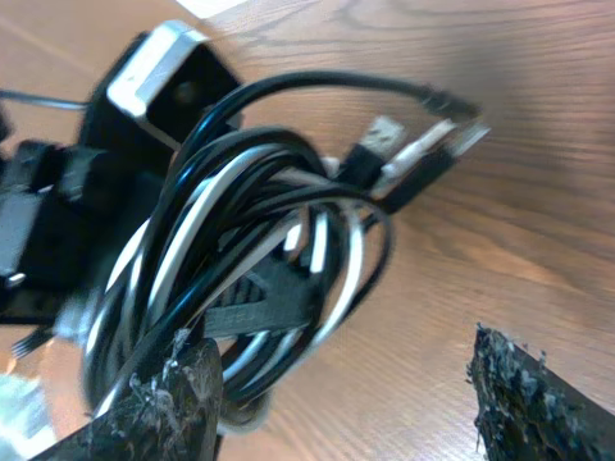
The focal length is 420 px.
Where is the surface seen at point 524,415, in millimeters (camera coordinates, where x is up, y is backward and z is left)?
(-34, -73, -40)

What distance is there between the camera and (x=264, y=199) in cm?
12.7

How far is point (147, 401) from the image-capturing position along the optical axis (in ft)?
0.23

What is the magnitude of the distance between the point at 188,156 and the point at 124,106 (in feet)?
0.20

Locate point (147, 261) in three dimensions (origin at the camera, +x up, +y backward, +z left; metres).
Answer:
(-0.008, -0.112, 0.042)

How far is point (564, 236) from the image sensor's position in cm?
23.1

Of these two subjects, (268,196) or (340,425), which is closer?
(268,196)

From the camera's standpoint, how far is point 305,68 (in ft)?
1.67

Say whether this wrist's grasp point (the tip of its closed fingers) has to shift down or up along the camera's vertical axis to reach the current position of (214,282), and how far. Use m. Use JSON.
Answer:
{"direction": "up", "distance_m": 0.020}

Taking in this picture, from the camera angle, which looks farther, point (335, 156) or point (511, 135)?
point (335, 156)

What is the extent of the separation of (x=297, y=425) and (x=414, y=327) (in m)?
0.13

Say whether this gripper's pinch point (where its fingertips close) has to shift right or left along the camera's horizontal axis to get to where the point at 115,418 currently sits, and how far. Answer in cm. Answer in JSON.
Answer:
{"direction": "left", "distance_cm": 3.5}

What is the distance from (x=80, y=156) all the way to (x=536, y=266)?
0.773ft

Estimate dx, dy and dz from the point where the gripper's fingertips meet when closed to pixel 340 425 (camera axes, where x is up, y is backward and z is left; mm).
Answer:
(-107, -204, -18)

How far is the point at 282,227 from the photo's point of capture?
0.13 meters

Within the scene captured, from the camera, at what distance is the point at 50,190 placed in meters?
0.14

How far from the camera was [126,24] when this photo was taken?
840 mm

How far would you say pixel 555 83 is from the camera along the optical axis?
26.6 centimetres

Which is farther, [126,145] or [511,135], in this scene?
[511,135]

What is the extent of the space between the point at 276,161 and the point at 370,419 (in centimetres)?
22.3

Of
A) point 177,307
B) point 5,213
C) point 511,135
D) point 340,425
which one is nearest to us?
point 177,307

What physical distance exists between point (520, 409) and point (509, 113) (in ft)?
0.85

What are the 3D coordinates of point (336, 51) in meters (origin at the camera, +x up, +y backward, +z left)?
(0.204, -0.472, -0.034)

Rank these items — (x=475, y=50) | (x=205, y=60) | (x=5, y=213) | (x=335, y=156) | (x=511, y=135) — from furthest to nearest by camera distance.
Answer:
(x=335, y=156), (x=475, y=50), (x=511, y=135), (x=205, y=60), (x=5, y=213)

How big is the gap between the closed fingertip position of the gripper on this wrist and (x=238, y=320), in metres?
0.06

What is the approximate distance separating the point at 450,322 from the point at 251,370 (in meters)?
0.17

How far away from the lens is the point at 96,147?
0.542ft
